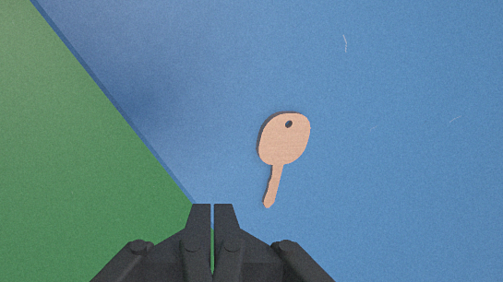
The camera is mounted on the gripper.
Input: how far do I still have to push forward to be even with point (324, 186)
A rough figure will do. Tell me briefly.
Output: 85 millimeters forward.
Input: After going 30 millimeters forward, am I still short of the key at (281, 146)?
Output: yes
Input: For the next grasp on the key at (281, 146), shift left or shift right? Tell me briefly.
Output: Going by the photo, right.
